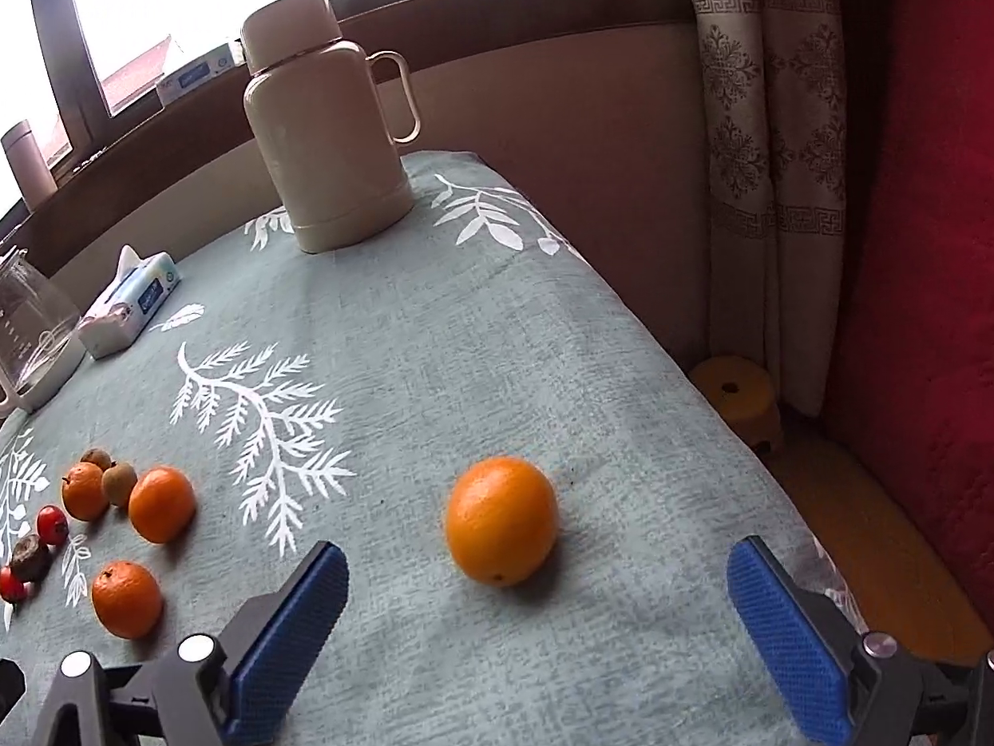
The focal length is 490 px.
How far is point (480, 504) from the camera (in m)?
0.148
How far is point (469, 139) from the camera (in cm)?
66.7
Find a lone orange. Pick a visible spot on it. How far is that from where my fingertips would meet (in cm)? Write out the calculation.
Where the fingertips would meet: pixel (541, 540), depth ≈ 12.9 cm
Lone orange: pixel (500, 518), depth ≈ 14.5 cm
Forward = object depth - fingertip depth = 14.5 - 12.9 = 1.6 cm
Right of the fingertips ≈ -1.2 cm
Down from the fingertips ≈ -0.2 cm
Straight-line distance = √(forward² + right² + down²) = √(1.6² + (-1.2)² + (-0.2)²) = 2.0 cm
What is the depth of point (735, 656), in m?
0.120
